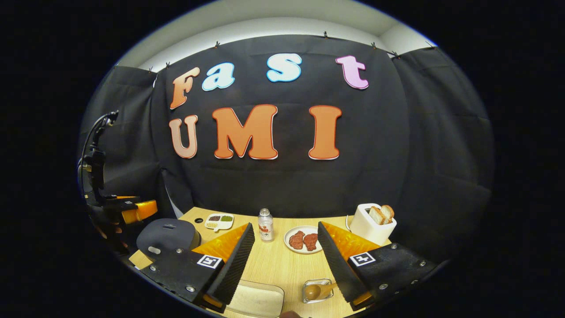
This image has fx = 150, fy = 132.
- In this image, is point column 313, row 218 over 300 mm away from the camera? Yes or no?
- yes
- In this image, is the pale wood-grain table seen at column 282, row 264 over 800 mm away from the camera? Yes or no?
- no
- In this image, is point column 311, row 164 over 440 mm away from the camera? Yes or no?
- yes
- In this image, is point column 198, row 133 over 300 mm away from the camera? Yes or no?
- yes
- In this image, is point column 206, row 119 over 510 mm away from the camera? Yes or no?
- yes
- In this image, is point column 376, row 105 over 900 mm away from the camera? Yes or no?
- no
